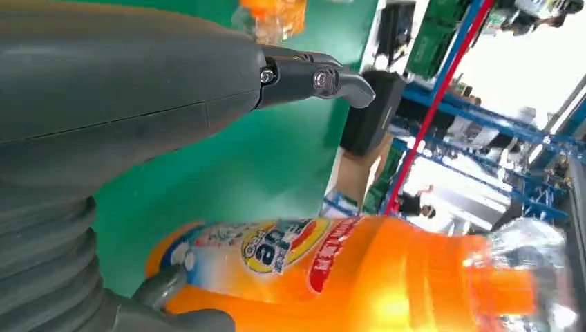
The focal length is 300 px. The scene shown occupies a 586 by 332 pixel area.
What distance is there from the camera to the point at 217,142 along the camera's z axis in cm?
46.2

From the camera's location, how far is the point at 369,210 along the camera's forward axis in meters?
2.995

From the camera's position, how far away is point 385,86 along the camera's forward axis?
2.733 feet

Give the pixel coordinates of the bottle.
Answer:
(345, 270)
